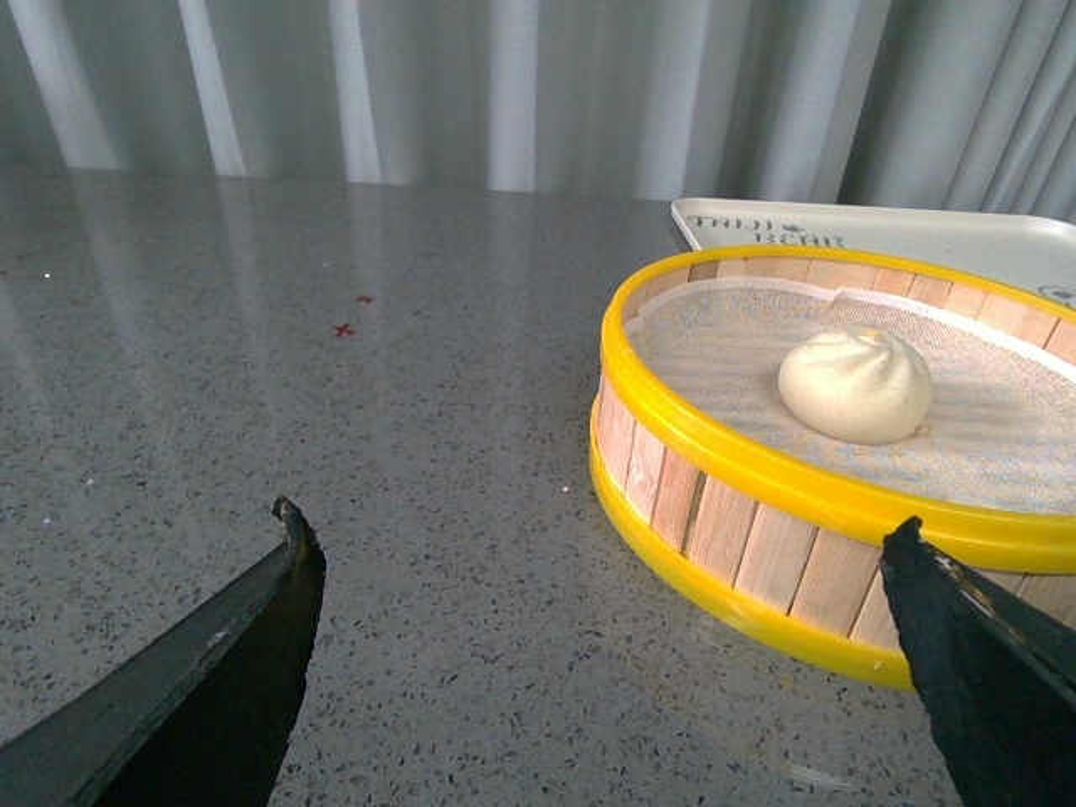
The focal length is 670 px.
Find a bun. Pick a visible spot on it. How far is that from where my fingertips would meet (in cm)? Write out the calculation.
Where the fingertips would meet: at (596, 555), depth ≈ 10.2 cm
Bun: at (853, 385), depth ≈ 26.2 cm
Ahead = object depth − fingertip depth = 26.2 − 10.2 = 16.0 cm
Right of the fingertips ≈ 11.5 cm
Down from the fingertips ≈ -3.2 cm
Distance = √(ahead² + right² + down²) = √(16.0² + 11.5² + (-3.2)²) = 20.0 cm
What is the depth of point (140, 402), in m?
0.328
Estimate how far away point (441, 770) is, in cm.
17.9
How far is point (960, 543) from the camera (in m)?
0.176
